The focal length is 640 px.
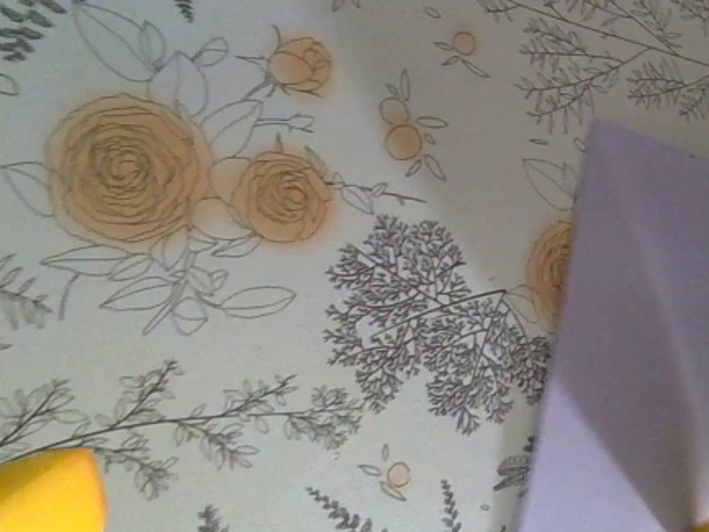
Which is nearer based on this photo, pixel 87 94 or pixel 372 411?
pixel 87 94

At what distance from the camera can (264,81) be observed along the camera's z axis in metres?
0.185

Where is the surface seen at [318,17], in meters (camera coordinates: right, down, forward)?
(-0.011, -0.075, 0.191)

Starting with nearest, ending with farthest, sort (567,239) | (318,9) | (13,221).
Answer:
(13,221) → (318,9) → (567,239)

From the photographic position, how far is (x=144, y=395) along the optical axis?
0.171 metres

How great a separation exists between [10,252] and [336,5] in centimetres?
11.4

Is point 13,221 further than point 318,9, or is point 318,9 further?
point 318,9

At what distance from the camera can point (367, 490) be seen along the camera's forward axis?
0.630ft

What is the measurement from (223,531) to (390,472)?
0.164 feet

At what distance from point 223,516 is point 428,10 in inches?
6.48

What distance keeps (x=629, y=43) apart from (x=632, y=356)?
0.120 meters

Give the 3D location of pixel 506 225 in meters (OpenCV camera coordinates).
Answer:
(0.052, -0.014, 0.212)

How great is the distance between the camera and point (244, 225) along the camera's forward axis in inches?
7.15

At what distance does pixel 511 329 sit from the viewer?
0.212 m

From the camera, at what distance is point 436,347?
7.93 inches

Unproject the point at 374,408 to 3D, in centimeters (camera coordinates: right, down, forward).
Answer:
(0.6, 4.3, 19.3)

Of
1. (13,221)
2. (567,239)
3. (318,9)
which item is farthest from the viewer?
(567,239)

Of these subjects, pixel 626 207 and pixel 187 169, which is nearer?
pixel 187 169

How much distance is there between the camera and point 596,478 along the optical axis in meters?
0.222

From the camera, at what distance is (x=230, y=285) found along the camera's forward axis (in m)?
0.180

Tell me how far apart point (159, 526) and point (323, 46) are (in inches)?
5.55

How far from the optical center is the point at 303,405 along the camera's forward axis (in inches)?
7.33

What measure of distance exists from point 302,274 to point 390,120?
56 millimetres
